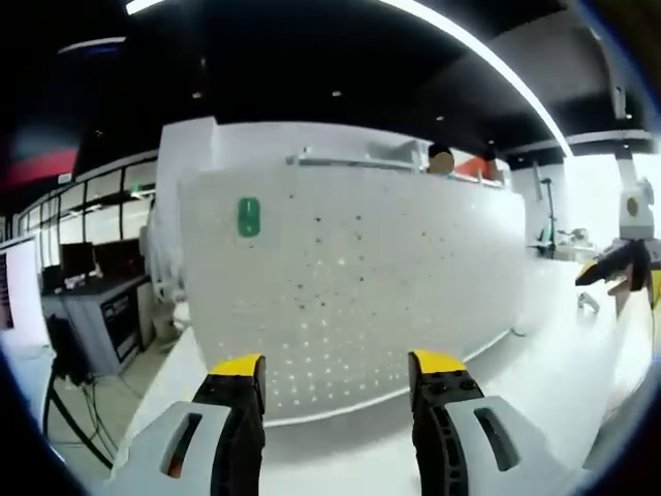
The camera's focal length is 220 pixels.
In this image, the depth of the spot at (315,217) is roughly 250 millimeters.
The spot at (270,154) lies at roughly 2466 millimeters from the camera.
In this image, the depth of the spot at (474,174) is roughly 3402 millimeters.
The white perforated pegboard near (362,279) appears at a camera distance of 275 millimeters.
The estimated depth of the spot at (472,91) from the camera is 1745 millimeters.
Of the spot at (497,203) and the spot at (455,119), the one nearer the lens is the spot at (497,203).
